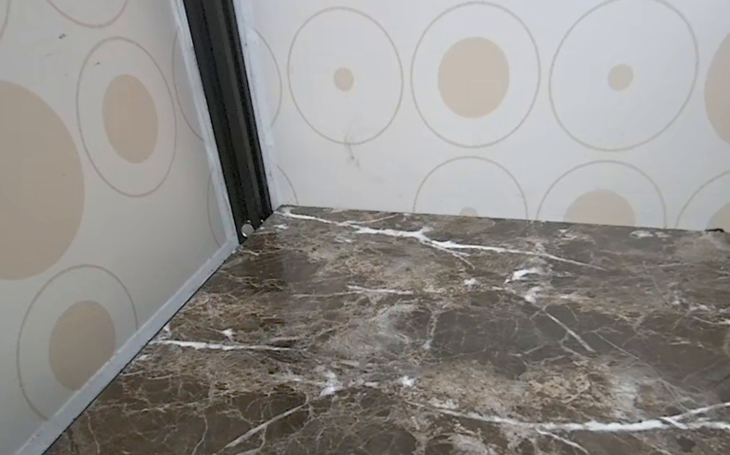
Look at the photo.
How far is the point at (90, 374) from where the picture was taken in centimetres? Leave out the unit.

39

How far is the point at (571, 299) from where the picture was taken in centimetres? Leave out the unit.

35

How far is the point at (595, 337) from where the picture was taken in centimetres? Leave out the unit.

32

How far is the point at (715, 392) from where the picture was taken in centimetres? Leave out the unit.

27

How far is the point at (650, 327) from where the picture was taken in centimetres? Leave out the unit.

32

